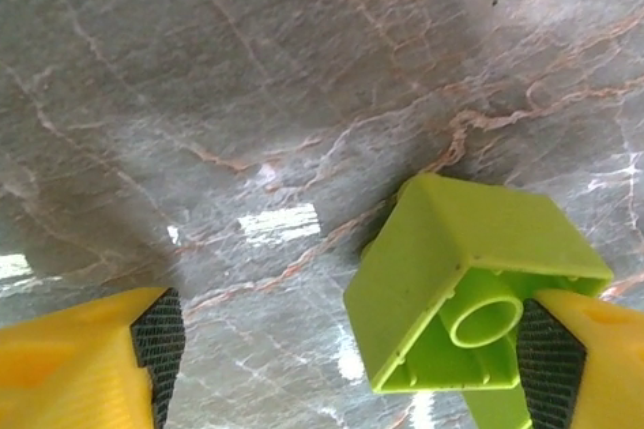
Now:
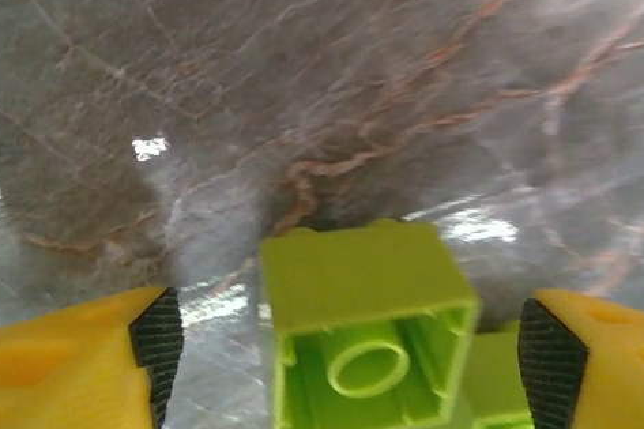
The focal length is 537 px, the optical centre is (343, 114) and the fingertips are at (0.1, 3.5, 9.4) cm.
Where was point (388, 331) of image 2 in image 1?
[519, 288]
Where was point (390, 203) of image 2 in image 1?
[520, 165]
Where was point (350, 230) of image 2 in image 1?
[488, 185]
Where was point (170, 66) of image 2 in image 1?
out of view
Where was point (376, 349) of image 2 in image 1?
[501, 303]
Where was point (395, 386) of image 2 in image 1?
[493, 342]
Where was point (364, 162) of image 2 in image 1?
[517, 121]
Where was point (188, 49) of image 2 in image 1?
out of view
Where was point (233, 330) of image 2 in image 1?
[338, 272]
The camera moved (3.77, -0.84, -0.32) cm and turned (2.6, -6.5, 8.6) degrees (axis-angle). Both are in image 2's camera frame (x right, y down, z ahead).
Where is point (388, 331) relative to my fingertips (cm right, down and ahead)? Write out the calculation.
Same point in image 1: (519, 288)
Lens distortion: small
With the camera's turn undone = (519, 288) rotated by (-2.6, 6.5, -8.6) degrees = (621, 289)
Disparity in x = 621 - 388 = 233 px
Pixels from centre = 621 - 343 = 278 px
Depth = (focal length * move right - pixels from centre * move ahead) / disparity = (537 * 3.77 - 278 * (-0.32)) / 233 = (2024.49 - (-88.96)) / 233 = 2113.45 / 233 = 9.1 cm
Right of the camera = (x - centre x) * depth / focal length = (388 - 343) * 9.1 / 537 = 0.8 cm
Down from the camera = (y - centre y) * depth / focal length = (331 - 114) * 9.1 / 537 = 3.7 cm
From the fingertips = (right, down, depth) - fingertips = (0.8, 3.7, 9.1) - (0.1, 3.5, 9.4) = (0.7, 0.2, -0.3) cm
Would closing now pinch that exact spot? yes
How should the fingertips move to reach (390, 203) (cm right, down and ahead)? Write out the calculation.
Same point in image 1: (520, 165)
Lens distortion: small
With the camera's turn undone = (520, 165) rotated by (-2.6, 6.5, -8.6) degrees = (599, 159)
Disparity in x = 599 - 390 = 209 px
Pixels from centre = 599 - 343 = 256 px
Depth = (focal length * move right - pixels from centre * move ahead) / disparity = (537 * 3.77 - 256 * (-0.32)) / 209 = (2024.49 - (-81.92)) / 209 = 2106.41 / 209 = 10.1 cm
Right of the camera = (x - centre x) * depth / focal length = (390 - 343) * 10.1 / 537 = 0.9 cm
Down from the camera = (y - centre y) * depth / focal length = (203 - 114) * 10.1 / 537 = 1.7 cm
From the fingertips = (right, down, depth) - fingertips = (0.9, 1.7, 10.1) - (0.1, 3.5, 9.4) = (0.8, -1.8, 0.7) cm
Would closing now pinch that exact spot? maybe
